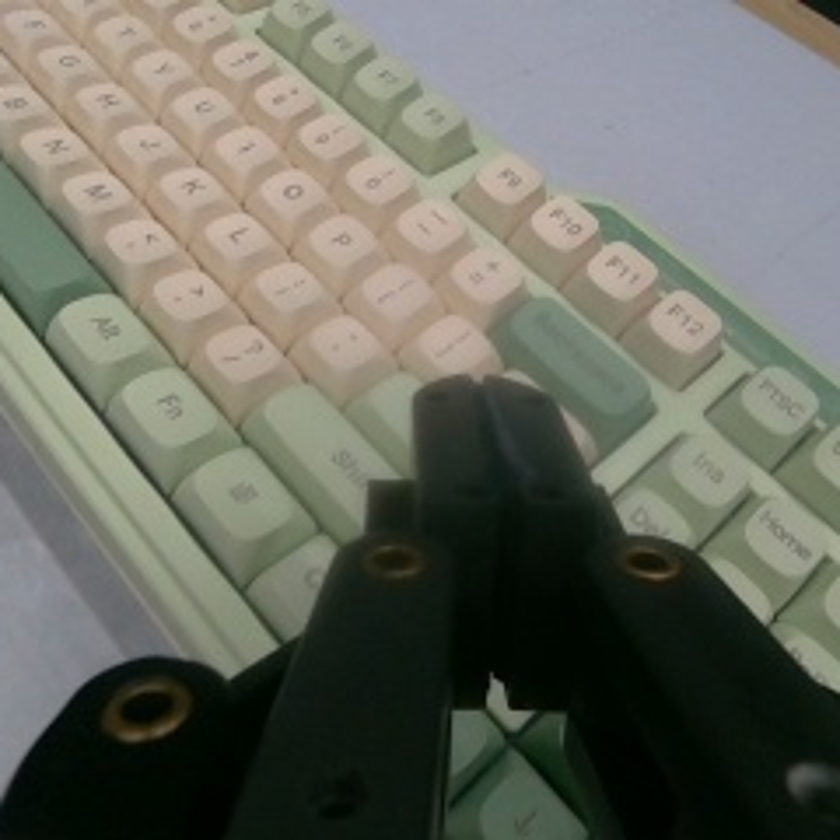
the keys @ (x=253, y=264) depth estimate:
17.0 cm
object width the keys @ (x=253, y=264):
1.6 cm
